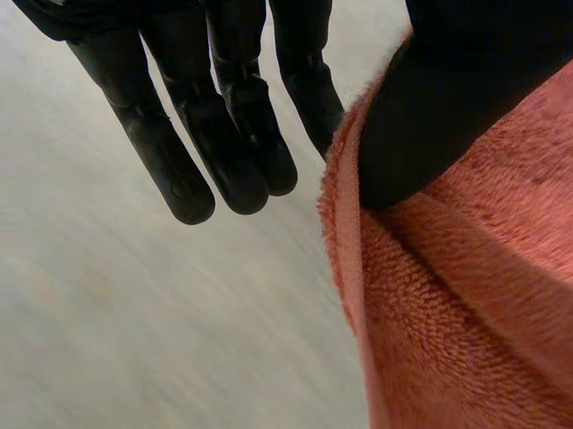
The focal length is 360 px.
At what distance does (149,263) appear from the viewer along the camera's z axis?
0.47m

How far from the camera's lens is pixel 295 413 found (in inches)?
17.79

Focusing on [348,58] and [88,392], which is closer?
[88,392]

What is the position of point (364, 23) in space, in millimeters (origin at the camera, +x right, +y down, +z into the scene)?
(138, -339, 627)

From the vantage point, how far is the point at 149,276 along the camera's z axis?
0.46 meters

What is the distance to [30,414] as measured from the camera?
1.337 ft

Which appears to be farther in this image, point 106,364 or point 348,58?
point 348,58

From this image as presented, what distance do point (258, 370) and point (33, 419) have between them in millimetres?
263

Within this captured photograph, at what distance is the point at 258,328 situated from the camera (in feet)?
1.53

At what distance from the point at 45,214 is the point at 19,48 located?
0.804 feet

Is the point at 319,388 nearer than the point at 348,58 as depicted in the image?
Yes

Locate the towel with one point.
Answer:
(468, 306)

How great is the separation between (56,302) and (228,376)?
0.23 metres

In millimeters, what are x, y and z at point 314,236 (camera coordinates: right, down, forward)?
(40, 32, 511)

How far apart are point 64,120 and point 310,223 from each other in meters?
0.37

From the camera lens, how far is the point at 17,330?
16.69 inches

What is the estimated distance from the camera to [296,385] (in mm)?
460

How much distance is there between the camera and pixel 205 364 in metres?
0.45
